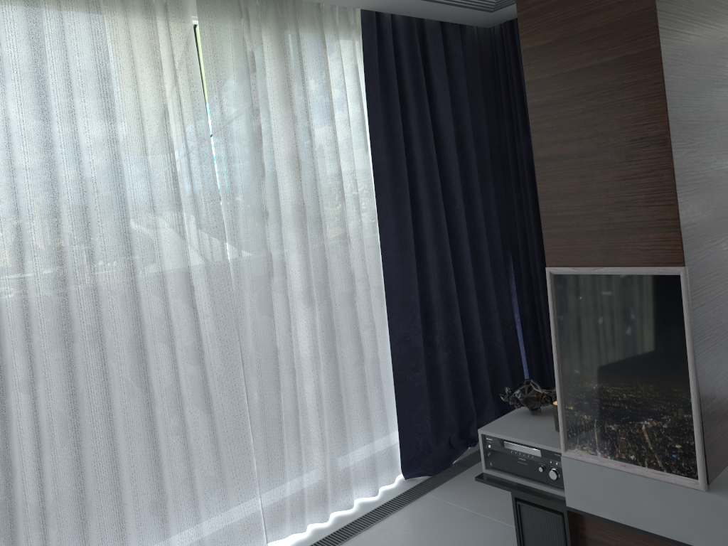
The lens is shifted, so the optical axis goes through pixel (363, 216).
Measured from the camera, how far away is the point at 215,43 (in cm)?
282

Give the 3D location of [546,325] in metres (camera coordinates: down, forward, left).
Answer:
(0.69, 3.97, -1.15)

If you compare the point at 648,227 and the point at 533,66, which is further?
the point at 533,66

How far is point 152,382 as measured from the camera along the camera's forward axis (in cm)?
252

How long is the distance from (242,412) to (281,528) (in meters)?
0.59

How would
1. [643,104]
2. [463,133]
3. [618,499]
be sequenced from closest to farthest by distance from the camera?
1. [643,104]
2. [618,499]
3. [463,133]

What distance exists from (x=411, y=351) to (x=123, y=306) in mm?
1617

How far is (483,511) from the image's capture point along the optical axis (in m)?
2.99

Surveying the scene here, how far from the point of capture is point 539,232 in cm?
399

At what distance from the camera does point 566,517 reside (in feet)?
7.67

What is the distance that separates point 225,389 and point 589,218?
168 cm

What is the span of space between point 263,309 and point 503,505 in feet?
4.89

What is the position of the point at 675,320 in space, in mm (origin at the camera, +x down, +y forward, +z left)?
(332, 2003, -992)

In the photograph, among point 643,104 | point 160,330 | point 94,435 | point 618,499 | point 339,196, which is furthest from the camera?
point 339,196

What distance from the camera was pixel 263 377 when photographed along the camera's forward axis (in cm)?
290

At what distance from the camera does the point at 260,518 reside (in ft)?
9.27

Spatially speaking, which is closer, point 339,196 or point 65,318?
point 65,318

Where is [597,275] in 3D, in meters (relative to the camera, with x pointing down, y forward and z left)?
(0.20, 2.19, -0.82)

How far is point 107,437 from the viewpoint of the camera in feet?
7.89

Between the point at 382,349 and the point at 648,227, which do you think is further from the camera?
the point at 382,349

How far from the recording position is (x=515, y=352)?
4114 mm

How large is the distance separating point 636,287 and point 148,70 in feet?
6.74

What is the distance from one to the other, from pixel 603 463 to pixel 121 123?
2.24 m
